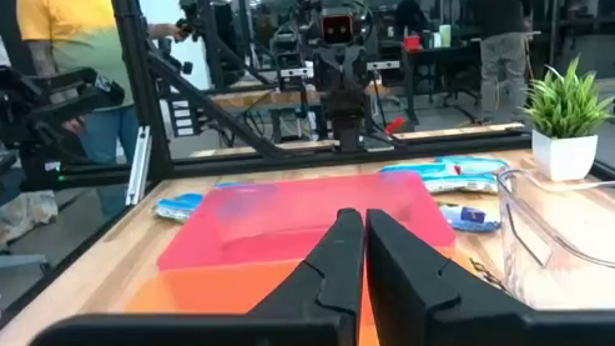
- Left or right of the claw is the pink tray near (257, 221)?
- Left
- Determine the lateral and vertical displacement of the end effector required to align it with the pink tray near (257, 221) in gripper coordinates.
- Left by 4.2 in / down by 7.8 in
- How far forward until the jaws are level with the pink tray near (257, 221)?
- Roughly 14.3 in
